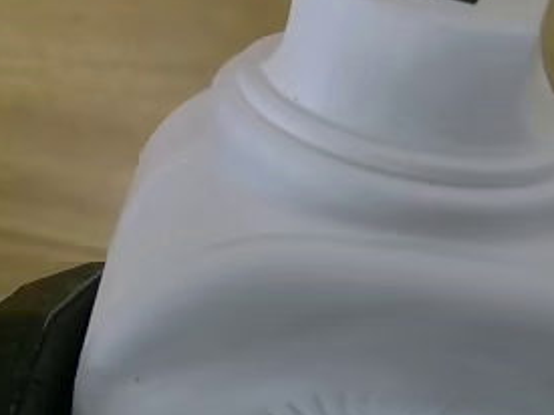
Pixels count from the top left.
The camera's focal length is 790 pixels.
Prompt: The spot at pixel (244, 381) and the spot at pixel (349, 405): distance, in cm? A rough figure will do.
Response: Somewhere around 1 cm.

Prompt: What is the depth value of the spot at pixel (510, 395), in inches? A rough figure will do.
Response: The spot at pixel (510, 395) sits about 3 in away.

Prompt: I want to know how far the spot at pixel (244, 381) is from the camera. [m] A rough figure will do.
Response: Around 0.07 m.

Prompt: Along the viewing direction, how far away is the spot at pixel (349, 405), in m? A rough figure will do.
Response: Its depth is about 0.07 m.

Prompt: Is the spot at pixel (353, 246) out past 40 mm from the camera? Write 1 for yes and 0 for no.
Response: 1

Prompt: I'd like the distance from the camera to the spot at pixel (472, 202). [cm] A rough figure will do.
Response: 7 cm, roughly.

